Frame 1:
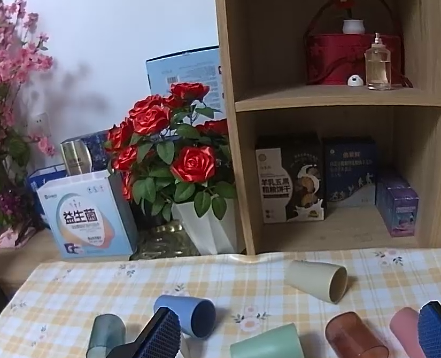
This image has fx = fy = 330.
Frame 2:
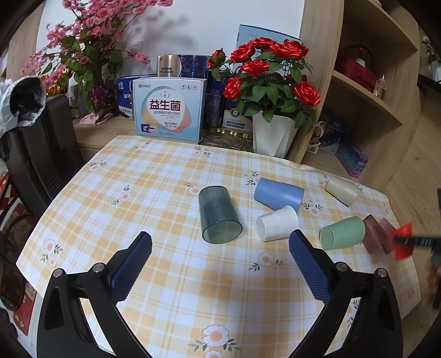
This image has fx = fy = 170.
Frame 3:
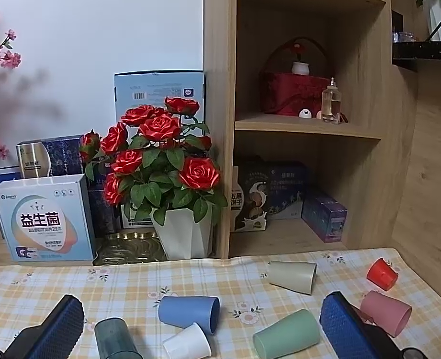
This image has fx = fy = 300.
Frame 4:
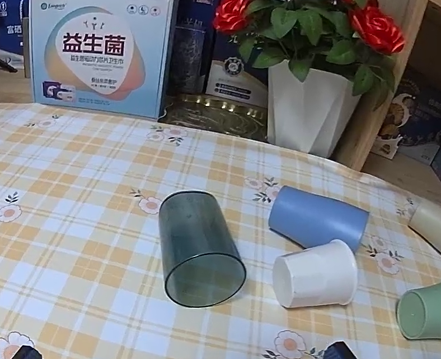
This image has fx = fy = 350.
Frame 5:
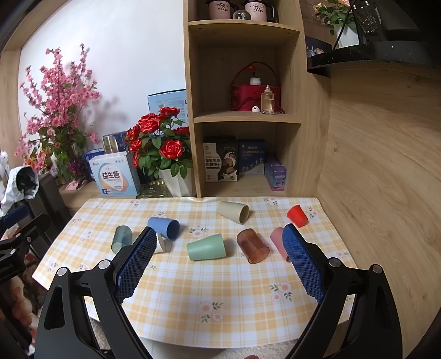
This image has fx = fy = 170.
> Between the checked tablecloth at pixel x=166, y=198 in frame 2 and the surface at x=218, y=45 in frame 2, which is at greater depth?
the surface at x=218, y=45 in frame 2
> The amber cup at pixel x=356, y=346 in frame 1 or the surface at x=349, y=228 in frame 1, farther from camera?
the surface at x=349, y=228 in frame 1
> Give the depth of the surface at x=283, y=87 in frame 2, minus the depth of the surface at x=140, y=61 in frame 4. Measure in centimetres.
-22.7 cm
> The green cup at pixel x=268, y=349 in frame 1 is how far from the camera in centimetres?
about 42.4 cm
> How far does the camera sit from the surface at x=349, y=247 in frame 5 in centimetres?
about 42.6 cm
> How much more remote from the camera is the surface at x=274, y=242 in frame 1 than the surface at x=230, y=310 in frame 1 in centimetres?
about 23.9 cm
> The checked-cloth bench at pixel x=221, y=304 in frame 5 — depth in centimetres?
about 34.6 cm
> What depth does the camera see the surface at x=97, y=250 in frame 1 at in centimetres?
about 92.2 cm
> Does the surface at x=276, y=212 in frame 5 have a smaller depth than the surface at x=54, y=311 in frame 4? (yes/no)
no
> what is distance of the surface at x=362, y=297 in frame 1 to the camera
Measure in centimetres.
about 55.3 cm
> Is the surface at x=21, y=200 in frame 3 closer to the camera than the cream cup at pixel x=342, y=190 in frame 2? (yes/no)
no
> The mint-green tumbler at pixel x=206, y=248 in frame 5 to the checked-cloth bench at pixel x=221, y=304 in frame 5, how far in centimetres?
about 16.3 cm
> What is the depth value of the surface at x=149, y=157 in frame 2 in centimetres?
about 47.2 cm
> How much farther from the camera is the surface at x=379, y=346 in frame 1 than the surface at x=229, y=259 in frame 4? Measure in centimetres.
10.6 cm
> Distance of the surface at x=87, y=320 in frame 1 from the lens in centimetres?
about 63.3 cm
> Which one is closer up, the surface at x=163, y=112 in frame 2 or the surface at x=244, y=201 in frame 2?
the surface at x=244, y=201 in frame 2
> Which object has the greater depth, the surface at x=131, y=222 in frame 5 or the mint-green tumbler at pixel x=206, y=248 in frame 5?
the surface at x=131, y=222 in frame 5
